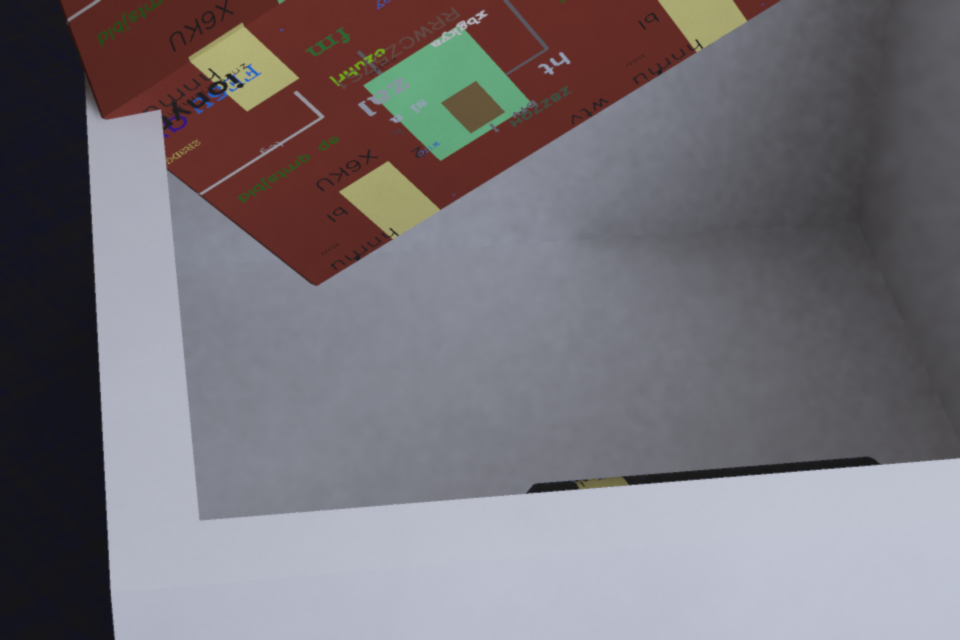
distance camera to the spot at pixel (x=410, y=280): 78 cm
the spot at pixel (x=410, y=280) → the spot at pixel (x=489, y=485) length: 10 cm
the spot at pixel (x=637, y=333) depth value: 76 cm
the spot at pixel (x=938, y=457) distance from the spot at pixel (x=637, y=333): 10 cm
depth at the spot at pixel (x=958, y=294): 71 cm
the spot at pixel (x=546, y=473) camera depth: 71 cm
the spot at pixel (x=938, y=457) camera distance: 72 cm
